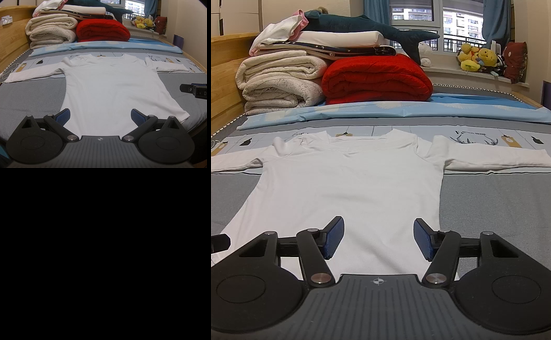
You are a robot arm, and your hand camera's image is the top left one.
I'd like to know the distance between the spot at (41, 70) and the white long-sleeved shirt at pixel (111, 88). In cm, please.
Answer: 43.2 centimetres
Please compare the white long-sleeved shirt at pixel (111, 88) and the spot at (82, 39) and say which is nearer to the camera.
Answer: That would be the white long-sleeved shirt at pixel (111, 88).
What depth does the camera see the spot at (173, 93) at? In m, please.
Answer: Looks like 0.365 metres.
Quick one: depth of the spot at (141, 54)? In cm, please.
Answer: Close to 71.7 centimetres.
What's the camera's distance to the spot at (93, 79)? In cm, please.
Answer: About 43.6 centimetres from the camera.
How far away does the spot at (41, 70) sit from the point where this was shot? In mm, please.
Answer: I'd estimate 498 millimetres.
